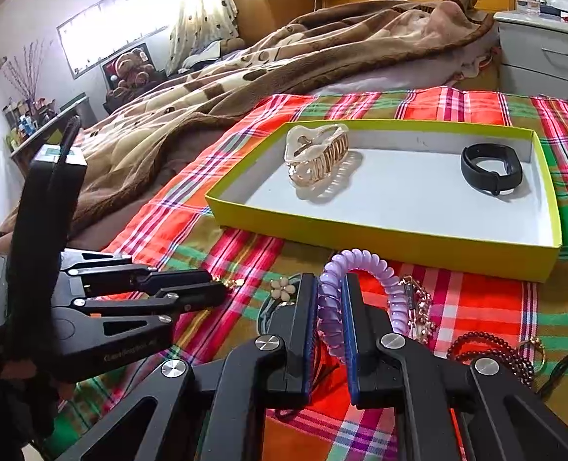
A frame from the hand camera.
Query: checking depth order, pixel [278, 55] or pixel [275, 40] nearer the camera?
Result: pixel [278, 55]
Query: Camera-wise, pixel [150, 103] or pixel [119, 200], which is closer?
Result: pixel [119, 200]
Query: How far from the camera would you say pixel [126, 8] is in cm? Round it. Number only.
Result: 183
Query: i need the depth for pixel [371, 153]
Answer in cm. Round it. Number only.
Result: 30
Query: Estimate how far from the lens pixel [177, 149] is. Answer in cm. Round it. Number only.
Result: 57
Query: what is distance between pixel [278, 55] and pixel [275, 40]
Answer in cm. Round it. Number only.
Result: 30
